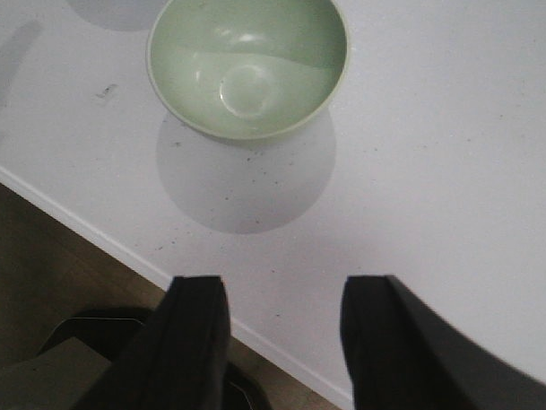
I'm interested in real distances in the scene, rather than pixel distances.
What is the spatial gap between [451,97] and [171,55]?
0.691 feet

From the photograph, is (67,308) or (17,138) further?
(67,308)

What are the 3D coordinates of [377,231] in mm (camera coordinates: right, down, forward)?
(73, 19, 311)

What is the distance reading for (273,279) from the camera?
30.6 centimetres

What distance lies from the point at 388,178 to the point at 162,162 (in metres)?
0.168

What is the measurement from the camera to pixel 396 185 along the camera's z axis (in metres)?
0.320

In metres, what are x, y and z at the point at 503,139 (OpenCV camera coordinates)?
(0.170, -0.048, 0.326)

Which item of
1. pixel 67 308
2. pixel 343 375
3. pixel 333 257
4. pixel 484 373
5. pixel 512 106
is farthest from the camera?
pixel 67 308

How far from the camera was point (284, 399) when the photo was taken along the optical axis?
963 mm

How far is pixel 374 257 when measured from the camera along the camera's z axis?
307 mm

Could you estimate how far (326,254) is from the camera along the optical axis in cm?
30.9

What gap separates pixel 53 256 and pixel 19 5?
37.63 inches

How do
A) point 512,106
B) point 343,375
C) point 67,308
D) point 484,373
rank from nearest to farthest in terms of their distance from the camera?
point 484,373, point 343,375, point 512,106, point 67,308

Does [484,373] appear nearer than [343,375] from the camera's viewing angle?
Yes

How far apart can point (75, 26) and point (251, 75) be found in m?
0.157

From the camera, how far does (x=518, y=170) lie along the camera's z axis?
0.319 m

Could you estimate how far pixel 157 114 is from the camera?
34.2cm

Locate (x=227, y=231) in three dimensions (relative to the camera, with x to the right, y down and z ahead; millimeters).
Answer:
(-33, 19, 316)

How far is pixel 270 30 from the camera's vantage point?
0.338 metres

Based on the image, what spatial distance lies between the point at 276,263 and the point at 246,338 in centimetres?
5.3

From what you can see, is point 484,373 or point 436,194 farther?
point 436,194

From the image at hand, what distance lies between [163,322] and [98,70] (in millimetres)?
315

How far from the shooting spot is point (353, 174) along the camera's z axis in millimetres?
323
